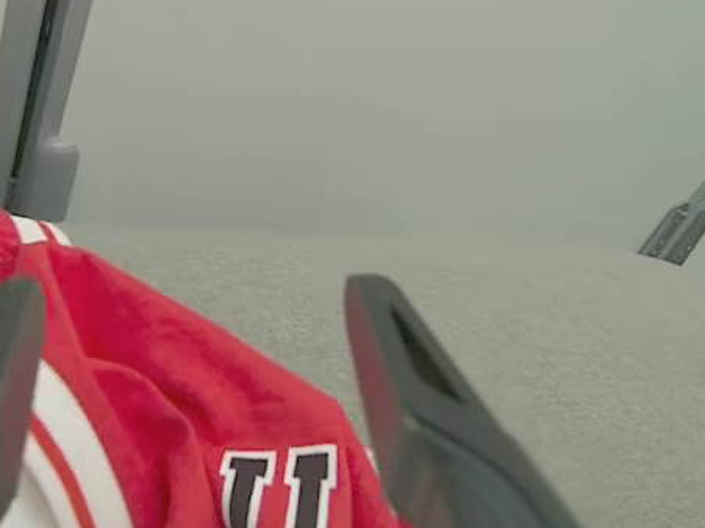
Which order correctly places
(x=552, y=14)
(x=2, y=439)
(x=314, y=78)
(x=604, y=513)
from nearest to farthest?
(x=2, y=439) → (x=604, y=513) → (x=314, y=78) → (x=552, y=14)

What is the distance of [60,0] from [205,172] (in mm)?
238

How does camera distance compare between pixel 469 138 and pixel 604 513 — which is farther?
pixel 469 138

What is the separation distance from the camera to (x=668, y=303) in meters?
0.574

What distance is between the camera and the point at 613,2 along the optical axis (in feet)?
2.973

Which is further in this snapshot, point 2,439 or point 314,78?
point 314,78

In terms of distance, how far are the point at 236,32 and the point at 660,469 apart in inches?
19.82

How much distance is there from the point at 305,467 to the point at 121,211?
61.9 cm

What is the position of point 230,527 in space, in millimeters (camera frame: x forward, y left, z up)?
(182, 29, -63)

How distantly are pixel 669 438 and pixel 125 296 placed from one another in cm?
30.9

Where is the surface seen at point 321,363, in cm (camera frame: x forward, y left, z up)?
(33.8, 1.4, -4.3)

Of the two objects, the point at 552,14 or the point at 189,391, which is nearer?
the point at 189,391

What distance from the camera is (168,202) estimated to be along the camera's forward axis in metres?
0.786

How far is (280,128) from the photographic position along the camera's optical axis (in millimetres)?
794

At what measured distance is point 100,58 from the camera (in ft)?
2.118

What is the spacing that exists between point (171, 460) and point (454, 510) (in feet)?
0.413

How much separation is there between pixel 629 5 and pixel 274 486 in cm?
87.7

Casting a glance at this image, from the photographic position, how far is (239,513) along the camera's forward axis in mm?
183

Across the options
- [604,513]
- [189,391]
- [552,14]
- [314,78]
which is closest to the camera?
[189,391]

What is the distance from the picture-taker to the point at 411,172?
93.0 cm

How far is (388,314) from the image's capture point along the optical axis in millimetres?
100

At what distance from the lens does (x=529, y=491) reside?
7.7 centimetres

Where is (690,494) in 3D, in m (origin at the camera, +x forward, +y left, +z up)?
(0.377, -0.150, -0.104)
